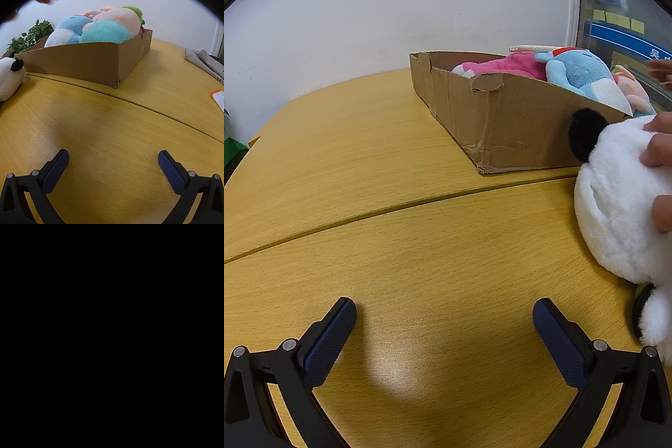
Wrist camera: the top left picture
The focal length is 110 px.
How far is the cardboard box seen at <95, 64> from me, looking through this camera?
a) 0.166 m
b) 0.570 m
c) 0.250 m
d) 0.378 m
a)
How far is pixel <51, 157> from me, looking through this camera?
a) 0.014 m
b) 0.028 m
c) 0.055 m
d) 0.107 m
d)
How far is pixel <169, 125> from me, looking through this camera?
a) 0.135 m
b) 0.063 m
a)
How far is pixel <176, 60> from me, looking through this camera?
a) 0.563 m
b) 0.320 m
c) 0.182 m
b)
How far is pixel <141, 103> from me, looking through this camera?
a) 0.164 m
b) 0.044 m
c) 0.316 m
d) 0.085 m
a)
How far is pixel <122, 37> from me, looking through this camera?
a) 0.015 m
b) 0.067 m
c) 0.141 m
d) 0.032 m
c)
